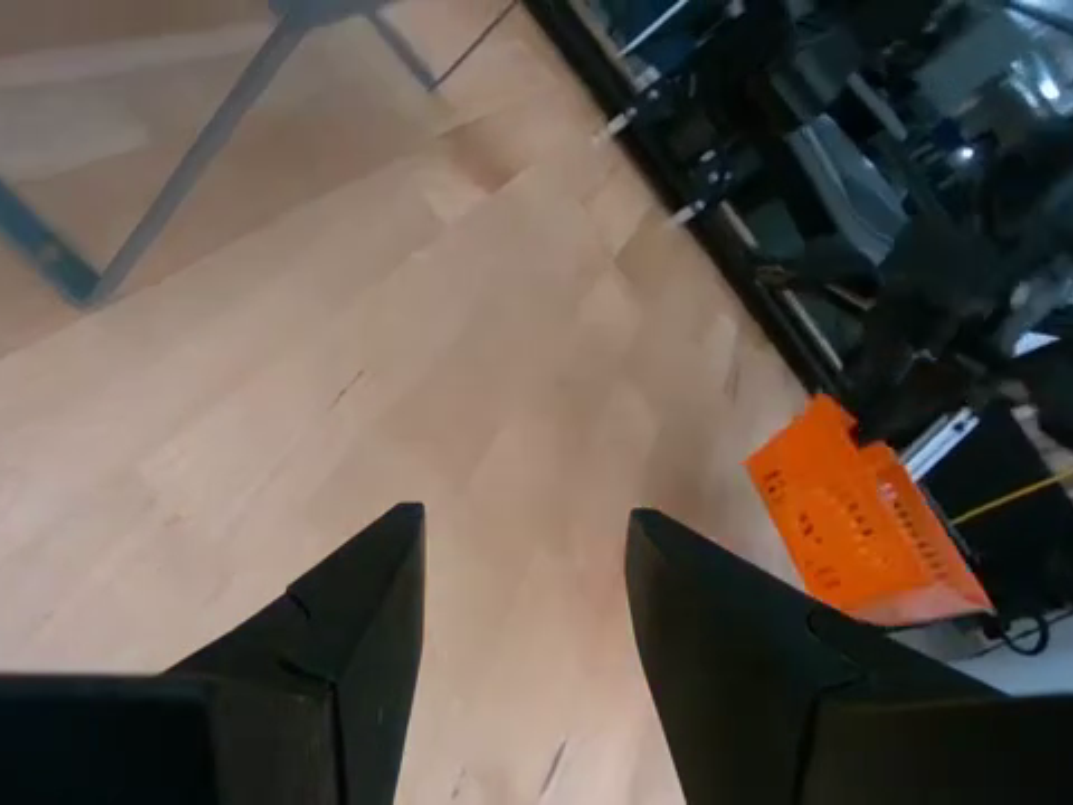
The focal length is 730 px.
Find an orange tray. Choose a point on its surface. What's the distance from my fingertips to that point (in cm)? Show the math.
Where the fingertips would meet: pixel (520, 535), depth ~ 11.0 cm
Orange tray: pixel (881, 566), depth ~ 41.2 cm
Ahead = object depth - fingertip depth = 41.2 - 11.0 = 30.2 cm
Right of the fingertips ~ 23.6 cm
Down from the fingertips ~ 7.2 cm
Total distance = sqrt(ahead**2 + right**2 + down**2) = sqrt(30.2**2 + 23.6**2 + 7.2**2) = 39.0 cm
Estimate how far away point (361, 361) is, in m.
0.30
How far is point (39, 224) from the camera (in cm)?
23.4
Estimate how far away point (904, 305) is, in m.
0.41
